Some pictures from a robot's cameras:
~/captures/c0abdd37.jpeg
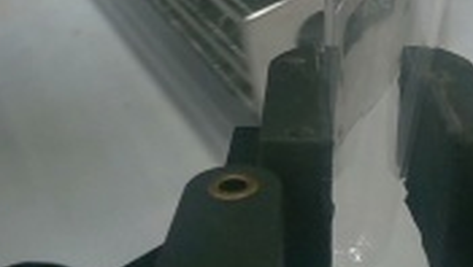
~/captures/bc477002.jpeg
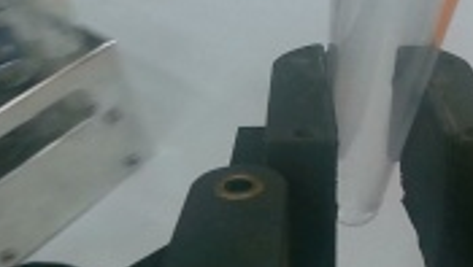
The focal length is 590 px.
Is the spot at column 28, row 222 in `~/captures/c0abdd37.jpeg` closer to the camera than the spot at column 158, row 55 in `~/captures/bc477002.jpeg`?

Yes.

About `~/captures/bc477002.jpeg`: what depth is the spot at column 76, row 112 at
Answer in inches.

Approximately 11.1 in.

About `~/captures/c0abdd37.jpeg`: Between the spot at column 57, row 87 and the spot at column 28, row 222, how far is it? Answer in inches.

Approximately 3.3 in.

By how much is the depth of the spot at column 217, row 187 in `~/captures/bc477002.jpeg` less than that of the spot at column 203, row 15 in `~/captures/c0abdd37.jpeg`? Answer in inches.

6.6 in.

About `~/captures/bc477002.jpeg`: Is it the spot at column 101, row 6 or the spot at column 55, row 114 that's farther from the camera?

The spot at column 101, row 6.

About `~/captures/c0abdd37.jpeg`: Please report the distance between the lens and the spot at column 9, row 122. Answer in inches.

Approximately 12.0 in.

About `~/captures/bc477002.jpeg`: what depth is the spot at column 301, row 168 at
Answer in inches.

Approximately 3.0 in.

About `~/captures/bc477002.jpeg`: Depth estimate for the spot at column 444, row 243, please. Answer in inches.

Approximately 3.1 in.

